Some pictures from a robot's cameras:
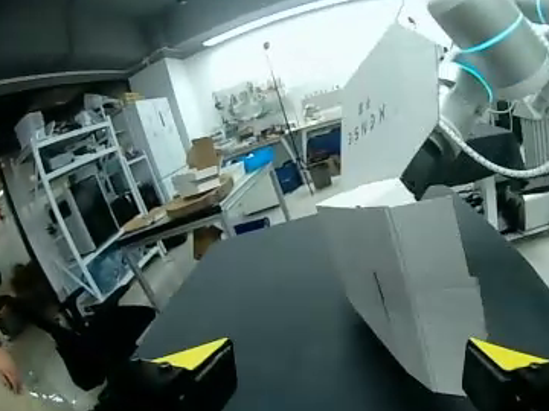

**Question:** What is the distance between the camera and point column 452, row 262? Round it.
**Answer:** 16 centimeters

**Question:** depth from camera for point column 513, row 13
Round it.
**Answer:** 26 centimeters

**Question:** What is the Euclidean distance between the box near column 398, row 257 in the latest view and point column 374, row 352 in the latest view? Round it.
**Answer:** 24 centimeters

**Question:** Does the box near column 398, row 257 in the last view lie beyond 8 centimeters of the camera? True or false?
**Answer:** True

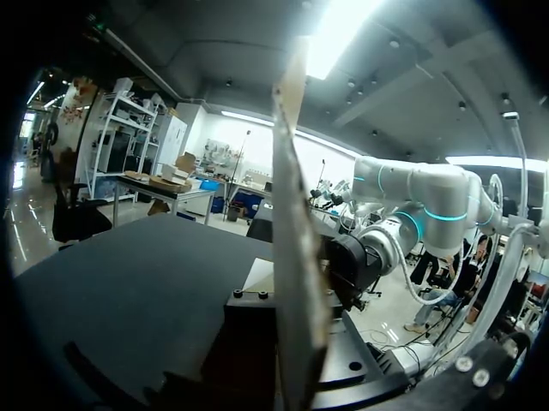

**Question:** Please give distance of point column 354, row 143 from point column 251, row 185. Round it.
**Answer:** 303 centimeters

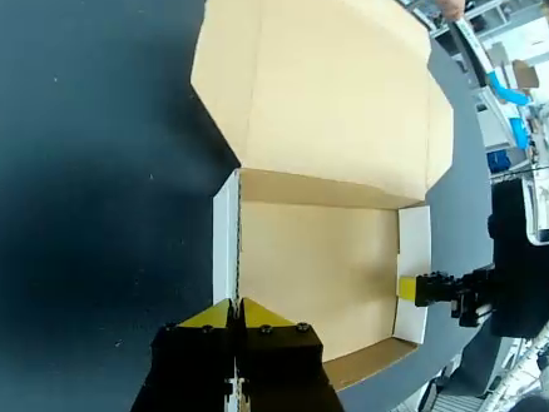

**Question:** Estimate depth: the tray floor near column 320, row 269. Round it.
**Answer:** 21 centimeters

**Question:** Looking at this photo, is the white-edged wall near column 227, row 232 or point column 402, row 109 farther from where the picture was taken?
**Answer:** Point column 402, row 109

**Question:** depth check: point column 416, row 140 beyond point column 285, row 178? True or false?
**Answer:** True

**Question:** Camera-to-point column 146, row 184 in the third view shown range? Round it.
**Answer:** 15 centimeters

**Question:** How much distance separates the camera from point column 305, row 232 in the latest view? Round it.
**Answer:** 20 centimeters

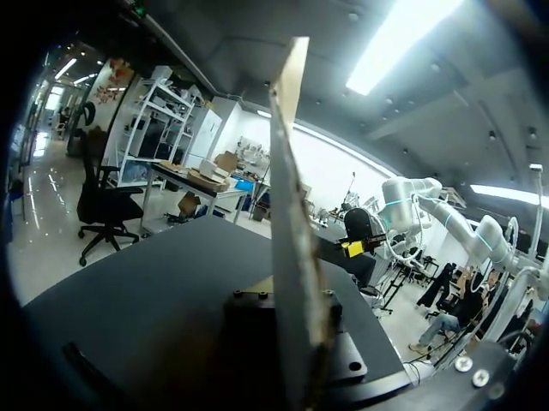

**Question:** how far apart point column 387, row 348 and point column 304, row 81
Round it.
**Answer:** 423 centimeters

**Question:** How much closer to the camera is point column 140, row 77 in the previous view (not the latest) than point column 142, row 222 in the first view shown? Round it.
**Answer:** 163 centimeters

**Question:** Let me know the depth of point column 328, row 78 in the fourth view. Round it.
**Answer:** 270 centimeters

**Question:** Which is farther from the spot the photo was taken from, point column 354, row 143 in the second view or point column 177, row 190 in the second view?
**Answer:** Point column 354, row 143 in the second view

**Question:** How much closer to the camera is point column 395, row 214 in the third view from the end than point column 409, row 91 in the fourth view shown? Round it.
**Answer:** 154 centimeters

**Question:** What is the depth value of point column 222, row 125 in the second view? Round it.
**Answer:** 430 centimeters

